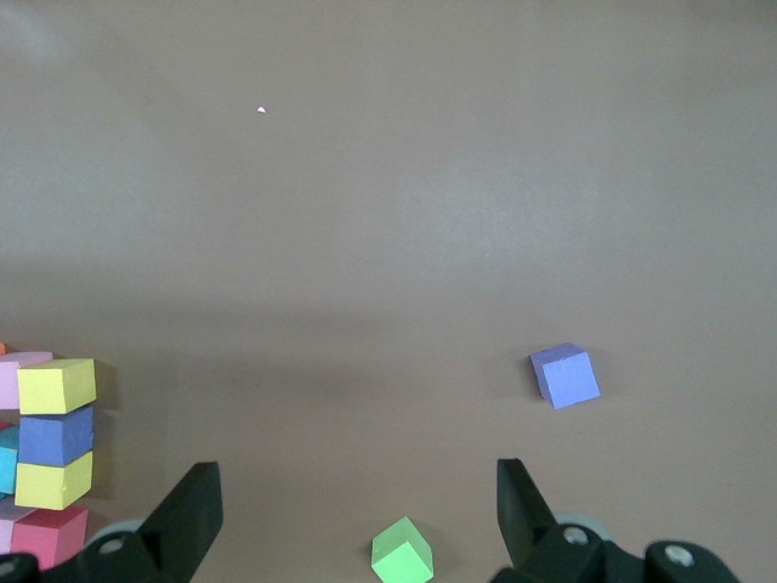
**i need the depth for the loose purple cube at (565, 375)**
58.0 cm

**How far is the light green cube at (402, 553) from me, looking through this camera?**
60.9 cm

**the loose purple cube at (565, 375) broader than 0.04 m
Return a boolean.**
true

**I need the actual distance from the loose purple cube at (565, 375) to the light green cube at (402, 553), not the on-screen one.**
31.2 cm

